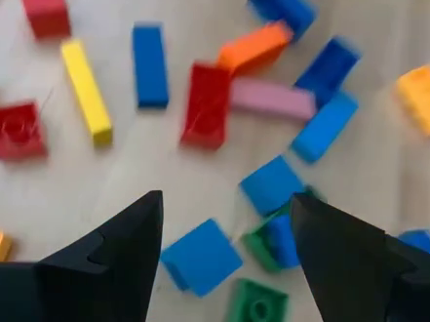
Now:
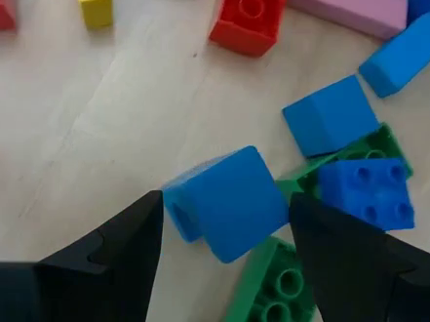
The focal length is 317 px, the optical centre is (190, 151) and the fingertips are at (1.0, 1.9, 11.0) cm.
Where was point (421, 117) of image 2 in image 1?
[341, 175]
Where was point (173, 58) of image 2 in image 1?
[155, 158]
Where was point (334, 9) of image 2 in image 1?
[263, 110]
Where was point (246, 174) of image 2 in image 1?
[211, 234]
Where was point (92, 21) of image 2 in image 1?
[98, 142]
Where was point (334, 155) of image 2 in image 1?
[279, 212]
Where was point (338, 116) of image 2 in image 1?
[275, 185]
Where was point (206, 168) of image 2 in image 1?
[184, 235]
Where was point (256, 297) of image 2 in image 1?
[238, 321]
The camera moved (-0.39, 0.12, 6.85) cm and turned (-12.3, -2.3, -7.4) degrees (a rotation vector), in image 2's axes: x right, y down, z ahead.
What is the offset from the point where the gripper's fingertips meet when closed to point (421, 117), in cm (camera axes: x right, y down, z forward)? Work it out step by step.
Match in image 1: (341, 175)
Lens distortion: small
Corrected for the turn = (341, 175) rotated by (12.3, 2.3, 7.4) degrees = (357, 127)
Parallax in x = 357 − 421 = -64 px
Pixels from centre = 357 − 190 = 167 px
Depth = (focal length × move right − pixels from centre × move ahead) ÷ parallax = (317 × (-0.39) − 167 × 6.85) ÷ (-64) = (-123.63 − 1143.95) ÷ (-64) = -1267.58 ÷ (-64) = 19.8 cm
Right of the camera ≈ 14.7 cm
Down from the camera ≈ -2.1 cm
From the fingertips = (right, down, depth) − fingertips = (14.7, -2.1, 19.8) − (1.0, 1.9, 11.0) = (13.7, -4.0, 8.8) cm
Between the fingers? no
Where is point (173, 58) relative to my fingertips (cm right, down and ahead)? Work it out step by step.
Match in image 1: (155, 158)
Lens distortion: small
Corrected for the turn = (155, 158) rotated by (12.3, 2.3, 7.4) degrees = (171, 86)
Parallax in y = 86 − 58 = 28 px
Pixels from centre = 86 − 151 = -65 px
Depth = (focal length × move down − pixels from centre × move ahead) ÷ parallax = (317 × 0.12 − (-65) × 6.85) ÷ 28 = (38.04 − (-445.25)) ÷ 28 = 483.29 ÷ 28 = 17.3 cm
Right of the camera = (x − centre x) × depth ÷ focal length = (173 − 190) × 17.3 ÷ 317 = -0.9 cm
Down from the camera = (y − centre y) × depth ÷ focal length = (58 − 151) × 17.3 ÷ 317 = -5.1 cm
From the fingertips = (right, down, depth) − fingertips = (-0.9, -5.1, 17.3) − (1.0, 1.9, 11.0) = (-1.9, -7.0, 6.3) cm
Between the fingers? no
